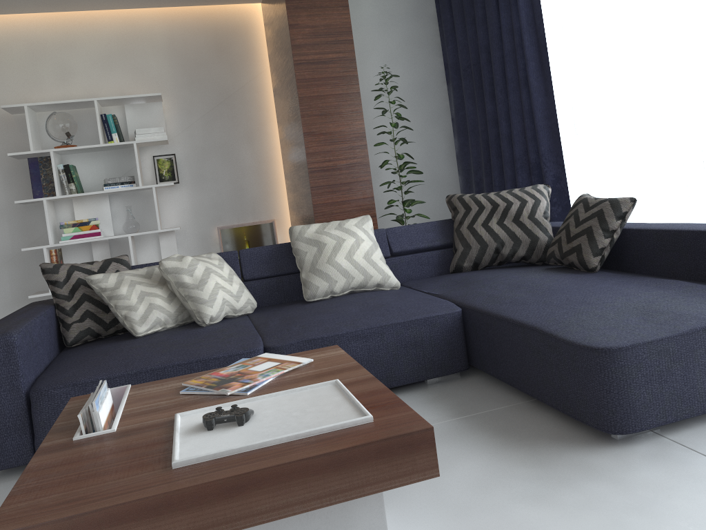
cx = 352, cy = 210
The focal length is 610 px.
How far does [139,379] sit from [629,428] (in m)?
1.61

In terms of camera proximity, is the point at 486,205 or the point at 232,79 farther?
the point at 232,79

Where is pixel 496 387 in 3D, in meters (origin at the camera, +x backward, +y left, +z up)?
(-2.37, -0.56, -0.69)

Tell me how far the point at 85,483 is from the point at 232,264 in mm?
2037

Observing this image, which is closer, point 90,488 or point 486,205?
point 90,488

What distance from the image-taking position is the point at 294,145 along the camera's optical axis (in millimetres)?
4609

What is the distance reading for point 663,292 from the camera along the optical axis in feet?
7.18

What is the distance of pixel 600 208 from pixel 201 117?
3500 mm

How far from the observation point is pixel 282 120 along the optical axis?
16.4 feet

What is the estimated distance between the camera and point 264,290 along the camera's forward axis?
3173 millimetres

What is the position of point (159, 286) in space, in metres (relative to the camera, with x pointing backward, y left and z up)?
(-2.81, 0.89, -0.35)

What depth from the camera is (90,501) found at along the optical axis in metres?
1.07

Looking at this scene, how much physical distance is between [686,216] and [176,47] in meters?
4.04

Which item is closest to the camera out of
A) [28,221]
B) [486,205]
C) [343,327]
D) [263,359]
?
[263,359]

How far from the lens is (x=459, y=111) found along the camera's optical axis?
548 centimetres

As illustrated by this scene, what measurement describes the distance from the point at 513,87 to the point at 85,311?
3316mm

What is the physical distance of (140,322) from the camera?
8.63ft

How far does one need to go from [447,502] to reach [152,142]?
399 cm

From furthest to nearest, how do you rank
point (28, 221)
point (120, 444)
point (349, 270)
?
point (28, 221)
point (349, 270)
point (120, 444)

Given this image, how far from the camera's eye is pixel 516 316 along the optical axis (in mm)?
2202

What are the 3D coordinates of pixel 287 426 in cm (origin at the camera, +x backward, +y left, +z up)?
(-129, 14, -46)

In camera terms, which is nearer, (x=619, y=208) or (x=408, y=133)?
(x=619, y=208)

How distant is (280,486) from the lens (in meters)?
1.12
